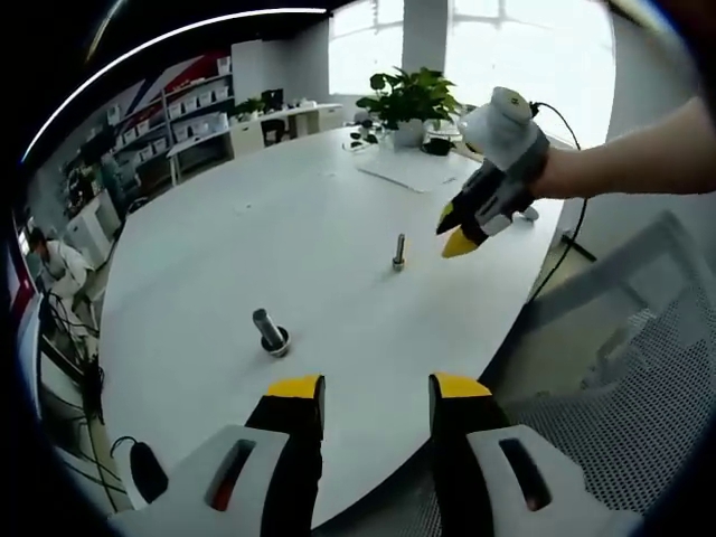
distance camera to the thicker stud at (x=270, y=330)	9.1 inches.
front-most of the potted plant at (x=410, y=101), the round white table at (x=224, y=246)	The round white table.
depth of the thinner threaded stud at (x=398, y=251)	13.8 inches.
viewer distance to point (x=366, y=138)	30.1 inches.
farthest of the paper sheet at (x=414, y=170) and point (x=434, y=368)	The paper sheet at (x=414, y=170).
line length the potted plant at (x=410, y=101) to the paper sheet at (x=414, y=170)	13.1 inches.
